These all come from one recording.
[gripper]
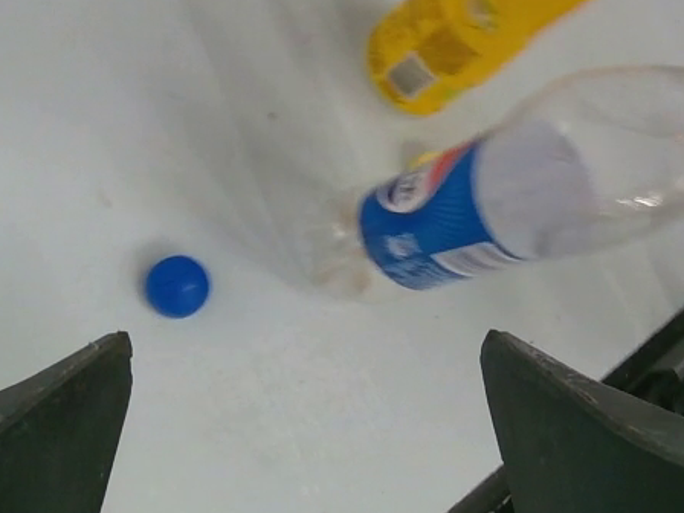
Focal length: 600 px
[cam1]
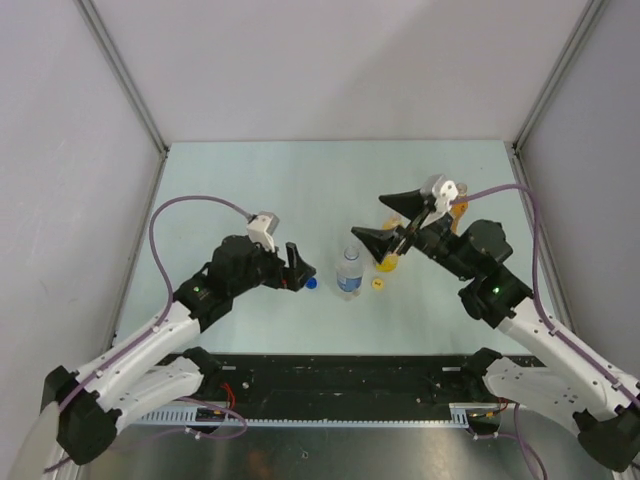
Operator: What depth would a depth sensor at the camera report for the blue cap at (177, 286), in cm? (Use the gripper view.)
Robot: 27.8 cm
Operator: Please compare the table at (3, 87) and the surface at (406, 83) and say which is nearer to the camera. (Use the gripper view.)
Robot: the table at (3, 87)
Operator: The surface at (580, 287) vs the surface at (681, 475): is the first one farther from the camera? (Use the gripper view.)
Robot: yes
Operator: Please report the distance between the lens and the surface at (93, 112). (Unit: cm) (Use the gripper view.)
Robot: 29.0 cm
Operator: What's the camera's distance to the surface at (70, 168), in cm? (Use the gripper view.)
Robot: 28.0 cm
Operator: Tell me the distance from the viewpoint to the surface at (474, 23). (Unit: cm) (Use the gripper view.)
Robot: 30.2 cm
